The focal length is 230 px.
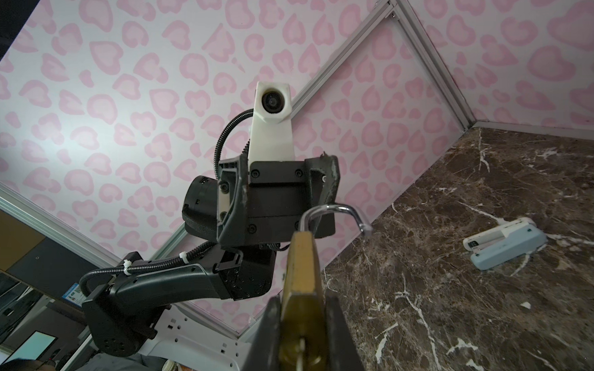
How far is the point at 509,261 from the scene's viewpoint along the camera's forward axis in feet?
1.22

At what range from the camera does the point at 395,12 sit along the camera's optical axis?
0.55 metres

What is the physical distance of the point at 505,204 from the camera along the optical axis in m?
0.43

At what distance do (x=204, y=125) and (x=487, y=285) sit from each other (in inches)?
27.30

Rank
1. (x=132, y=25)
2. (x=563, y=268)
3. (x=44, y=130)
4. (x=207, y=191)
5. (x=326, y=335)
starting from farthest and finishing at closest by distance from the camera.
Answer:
(x=44, y=130) > (x=132, y=25) > (x=563, y=268) > (x=207, y=191) > (x=326, y=335)

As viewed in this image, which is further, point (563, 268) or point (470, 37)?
point (470, 37)

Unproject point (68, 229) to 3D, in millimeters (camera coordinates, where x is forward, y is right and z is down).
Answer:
(646, -643, 114)

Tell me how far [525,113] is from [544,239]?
31.3cm

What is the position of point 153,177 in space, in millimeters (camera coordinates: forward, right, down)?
(646, -407, -21)

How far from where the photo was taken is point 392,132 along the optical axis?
2.228 ft

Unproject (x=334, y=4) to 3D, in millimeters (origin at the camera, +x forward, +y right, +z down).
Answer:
(560, 94, -430)

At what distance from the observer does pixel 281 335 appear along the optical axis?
2.62 inches

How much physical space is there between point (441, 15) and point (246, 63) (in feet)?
1.55

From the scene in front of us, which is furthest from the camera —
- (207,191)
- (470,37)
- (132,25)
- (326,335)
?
(132,25)

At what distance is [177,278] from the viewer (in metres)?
0.31

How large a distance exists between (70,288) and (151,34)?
0.78m

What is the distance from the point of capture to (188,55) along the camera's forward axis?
0.56 m

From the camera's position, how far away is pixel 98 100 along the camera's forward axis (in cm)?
57.4

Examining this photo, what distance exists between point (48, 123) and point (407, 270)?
0.93 metres

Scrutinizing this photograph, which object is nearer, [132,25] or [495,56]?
[495,56]

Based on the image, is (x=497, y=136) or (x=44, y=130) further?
(x=44, y=130)

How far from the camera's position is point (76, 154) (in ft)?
1.98

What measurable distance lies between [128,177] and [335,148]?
0.59 metres
